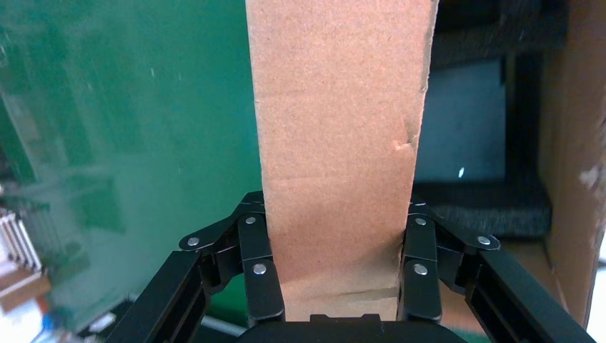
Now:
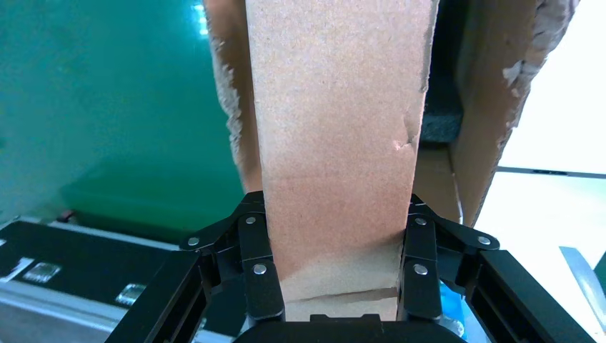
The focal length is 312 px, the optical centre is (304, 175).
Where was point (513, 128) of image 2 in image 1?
[602, 230]
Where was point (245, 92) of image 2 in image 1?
hidden
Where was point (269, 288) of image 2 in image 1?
on the gripper
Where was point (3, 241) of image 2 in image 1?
[115, 317]
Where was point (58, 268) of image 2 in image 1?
out of view
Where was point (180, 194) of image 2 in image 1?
hidden
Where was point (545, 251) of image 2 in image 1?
out of view
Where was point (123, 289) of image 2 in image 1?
out of view
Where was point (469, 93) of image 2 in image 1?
[554, 188]
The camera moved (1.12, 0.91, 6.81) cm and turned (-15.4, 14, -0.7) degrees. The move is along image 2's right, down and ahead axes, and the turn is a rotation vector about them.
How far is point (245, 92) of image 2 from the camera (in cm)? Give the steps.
Same point in image 1: hidden, so can't triangulate
Estimated depth ~ 36.4 cm
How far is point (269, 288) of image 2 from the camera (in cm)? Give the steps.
Same point in image 1: it moves with the camera, so can't triangulate
Estimated depth ~ 9.1 cm
